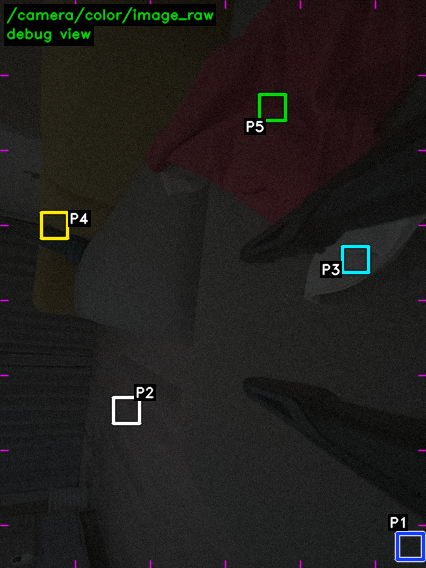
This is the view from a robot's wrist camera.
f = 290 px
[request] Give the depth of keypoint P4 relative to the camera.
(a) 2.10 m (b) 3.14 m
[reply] a
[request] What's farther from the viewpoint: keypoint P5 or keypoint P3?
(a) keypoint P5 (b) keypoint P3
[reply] a
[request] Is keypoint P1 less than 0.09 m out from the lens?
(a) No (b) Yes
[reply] a
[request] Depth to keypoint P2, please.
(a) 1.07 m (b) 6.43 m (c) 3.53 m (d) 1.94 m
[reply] d
